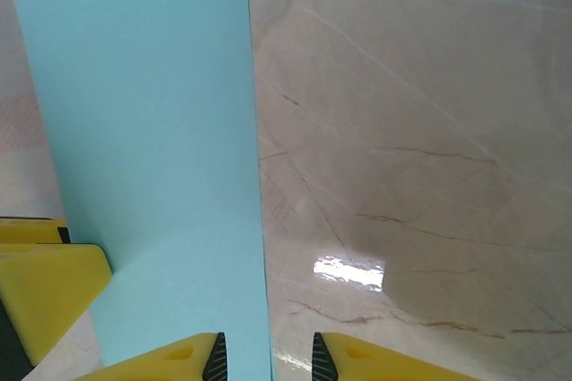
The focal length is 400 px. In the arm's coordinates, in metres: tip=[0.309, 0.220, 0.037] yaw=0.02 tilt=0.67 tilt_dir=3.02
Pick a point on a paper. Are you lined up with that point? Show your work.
Paper: at (140, 55)
Going straight down, the gripper lands at: (326, 298)
Error right in the picture: about -0.064 m
Error up in the picture: about 0.065 m
Picture right, in the arm's axes = (cos(yaw), sin(yaw)) = (cos(0.02), sin(0.02)) = (1.000, 0.020)
Picture up, in the arm's axes = (-sin(yaw), cos(yaw)) = (-0.020, 1.000)
Move = error right * picture right + error up * picture up = -0.064 * (1.000, 0.020) + 0.065 * (-0.020, 1.000) = (-0.065, 0.064) m
Target = tip + move = (0.309, 0.220) + (-0.065, 0.064) = (0.244, 0.284) m
Length of the move = sqrt((-0.065)^2 + 0.064^2) = 0.091 m
Lined up (within 0.02 m)? 0.091 >= 0.02, so no
